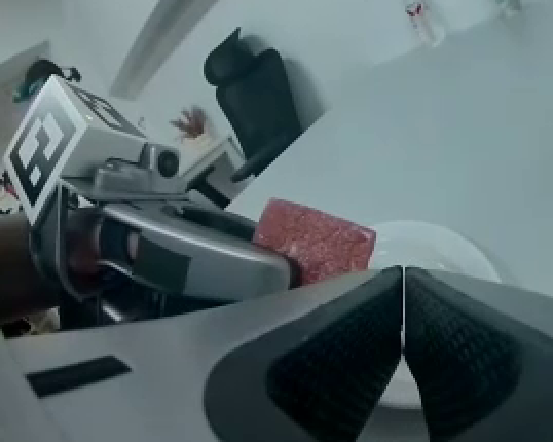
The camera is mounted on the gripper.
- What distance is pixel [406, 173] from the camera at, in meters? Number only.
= 0.325
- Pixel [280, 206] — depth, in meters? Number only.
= 0.167
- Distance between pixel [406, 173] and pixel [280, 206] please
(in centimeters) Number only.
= 21.4
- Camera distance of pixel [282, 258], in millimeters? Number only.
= 159
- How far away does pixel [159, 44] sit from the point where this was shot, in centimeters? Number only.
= 171.2
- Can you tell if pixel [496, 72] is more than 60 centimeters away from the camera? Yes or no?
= No.
